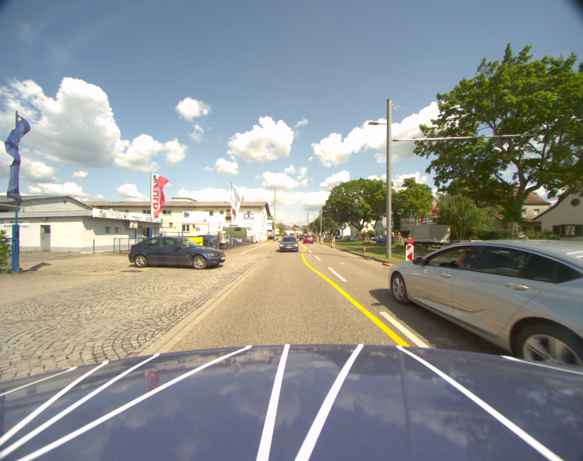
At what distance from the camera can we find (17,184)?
7340 millimetres

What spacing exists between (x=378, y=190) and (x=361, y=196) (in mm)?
16182

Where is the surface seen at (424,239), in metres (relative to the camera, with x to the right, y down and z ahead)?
(15.12, 1.09, 25.09)

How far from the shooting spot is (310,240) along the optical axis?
3576cm

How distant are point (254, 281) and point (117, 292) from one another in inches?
160

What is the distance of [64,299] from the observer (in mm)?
5264

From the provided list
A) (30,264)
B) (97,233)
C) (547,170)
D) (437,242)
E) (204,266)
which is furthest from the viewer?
(437,242)

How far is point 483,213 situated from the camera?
29.3m

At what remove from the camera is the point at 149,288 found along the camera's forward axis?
6.51 metres

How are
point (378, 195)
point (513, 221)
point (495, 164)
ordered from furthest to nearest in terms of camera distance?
point (378, 195)
point (495, 164)
point (513, 221)

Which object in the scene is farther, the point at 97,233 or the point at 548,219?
the point at 548,219

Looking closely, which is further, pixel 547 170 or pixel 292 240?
pixel 292 240

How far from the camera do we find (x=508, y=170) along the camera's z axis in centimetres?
1978

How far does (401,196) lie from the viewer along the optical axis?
2878 centimetres

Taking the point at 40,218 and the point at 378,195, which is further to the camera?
the point at 378,195

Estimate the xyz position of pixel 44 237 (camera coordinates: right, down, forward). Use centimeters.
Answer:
(-1833, 55, 1578)

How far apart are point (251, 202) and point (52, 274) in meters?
40.0

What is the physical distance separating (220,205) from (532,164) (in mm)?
42607

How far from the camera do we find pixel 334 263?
42.1ft

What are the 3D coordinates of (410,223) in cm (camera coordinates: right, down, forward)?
(2809, -150, 5188)

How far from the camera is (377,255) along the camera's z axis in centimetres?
1712

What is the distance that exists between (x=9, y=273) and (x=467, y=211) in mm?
40234

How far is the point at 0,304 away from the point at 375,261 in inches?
599
